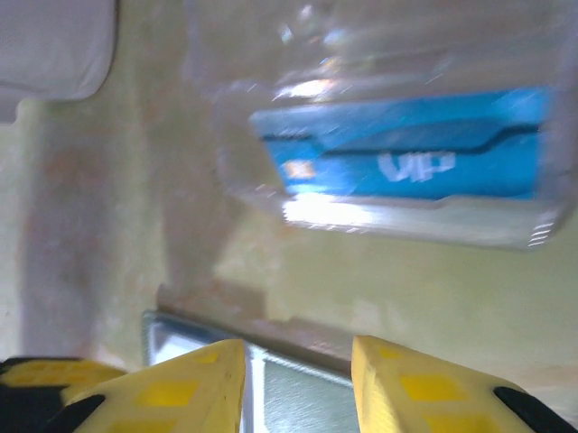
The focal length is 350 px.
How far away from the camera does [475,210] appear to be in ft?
0.420

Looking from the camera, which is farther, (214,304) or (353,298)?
(214,304)

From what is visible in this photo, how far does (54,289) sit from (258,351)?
9.29 inches

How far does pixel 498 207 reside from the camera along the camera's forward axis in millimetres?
124

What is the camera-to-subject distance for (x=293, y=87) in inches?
6.45

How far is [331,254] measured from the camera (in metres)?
0.161

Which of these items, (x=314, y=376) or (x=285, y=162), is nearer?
(x=285, y=162)

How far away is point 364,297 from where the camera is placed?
0.154 meters

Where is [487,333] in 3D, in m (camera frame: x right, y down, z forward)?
(0.073, 0.043, 0.129)

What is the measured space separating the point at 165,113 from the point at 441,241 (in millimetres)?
171

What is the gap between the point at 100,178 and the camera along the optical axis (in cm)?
25.7

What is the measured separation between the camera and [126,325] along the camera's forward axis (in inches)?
10.10

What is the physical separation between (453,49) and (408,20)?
0.85 inches

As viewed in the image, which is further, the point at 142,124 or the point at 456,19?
the point at 142,124

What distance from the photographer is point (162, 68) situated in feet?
0.692

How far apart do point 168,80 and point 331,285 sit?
0.503 feet

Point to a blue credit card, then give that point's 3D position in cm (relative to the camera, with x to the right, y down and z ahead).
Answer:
(406, 158), at (3.5, -1.8, 10.8)

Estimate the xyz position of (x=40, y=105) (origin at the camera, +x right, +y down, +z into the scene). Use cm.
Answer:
(-21.5, -9.6, 29.7)

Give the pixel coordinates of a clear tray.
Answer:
(235, 135)
